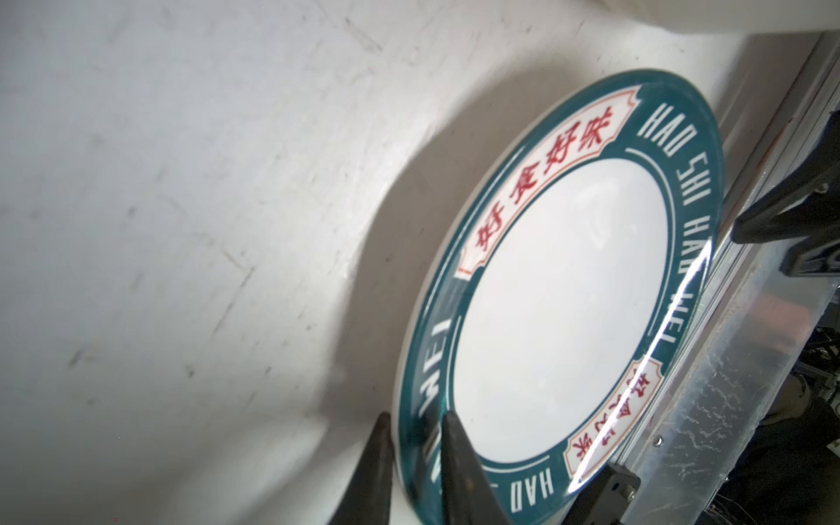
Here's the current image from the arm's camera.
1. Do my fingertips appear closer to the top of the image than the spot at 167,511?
yes
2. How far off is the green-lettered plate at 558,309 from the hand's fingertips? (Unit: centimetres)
7.0 cm
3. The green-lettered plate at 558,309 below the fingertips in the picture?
no
